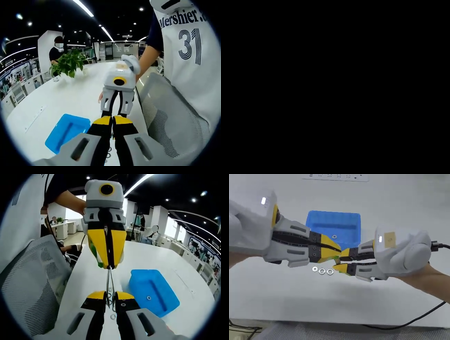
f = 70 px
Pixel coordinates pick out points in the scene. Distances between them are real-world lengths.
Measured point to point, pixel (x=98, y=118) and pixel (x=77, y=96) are 25 centimeters apart.
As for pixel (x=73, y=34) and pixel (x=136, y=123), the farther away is pixel (x=73, y=34).
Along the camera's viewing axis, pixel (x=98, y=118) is 28 centimeters out.
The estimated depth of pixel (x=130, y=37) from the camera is 495 centimeters.
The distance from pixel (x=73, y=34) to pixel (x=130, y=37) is 430 centimeters.
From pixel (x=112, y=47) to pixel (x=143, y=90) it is 578 centimeters.
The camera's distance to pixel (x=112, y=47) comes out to 536 centimeters.
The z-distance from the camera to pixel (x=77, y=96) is 45 centimeters.
